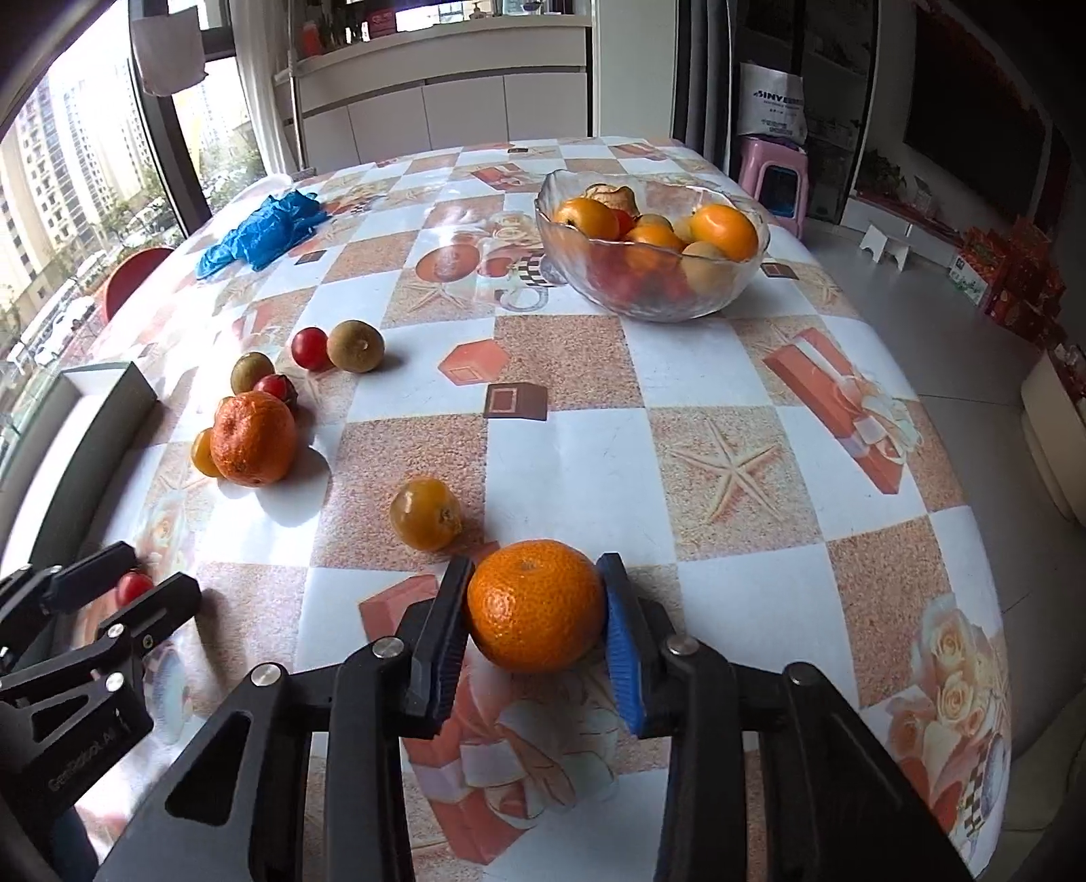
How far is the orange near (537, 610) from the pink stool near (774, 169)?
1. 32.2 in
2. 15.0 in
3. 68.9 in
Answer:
3
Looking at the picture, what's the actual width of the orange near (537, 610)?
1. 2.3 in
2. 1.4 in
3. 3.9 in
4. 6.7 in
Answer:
2
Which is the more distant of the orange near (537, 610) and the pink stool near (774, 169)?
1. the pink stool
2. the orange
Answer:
1
